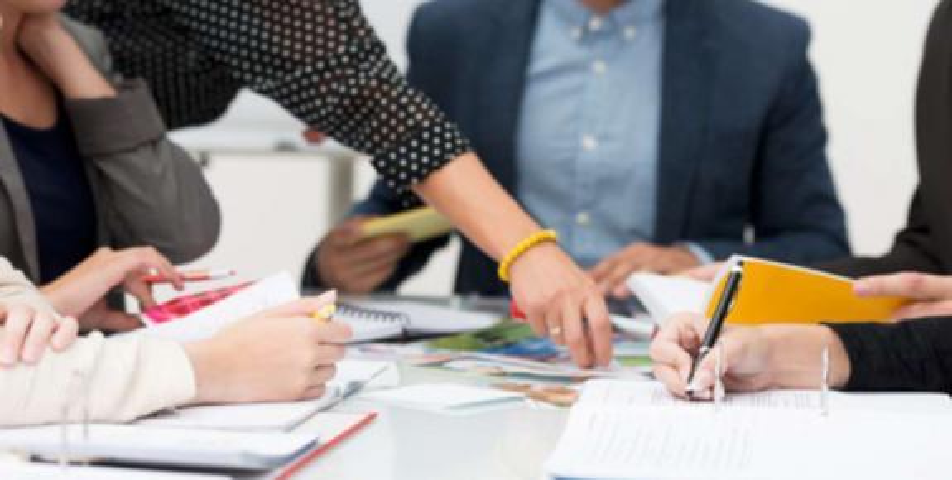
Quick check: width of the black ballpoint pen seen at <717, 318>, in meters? about 0.010 m
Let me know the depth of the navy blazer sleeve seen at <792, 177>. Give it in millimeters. about 2897 mm
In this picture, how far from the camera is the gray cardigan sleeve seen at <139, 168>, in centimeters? about 238.7 cm
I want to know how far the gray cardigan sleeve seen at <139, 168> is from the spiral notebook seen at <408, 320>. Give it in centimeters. about 36.6 cm
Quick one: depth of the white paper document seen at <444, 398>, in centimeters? about 188.1 cm
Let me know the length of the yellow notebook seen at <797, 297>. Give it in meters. about 0.191 m
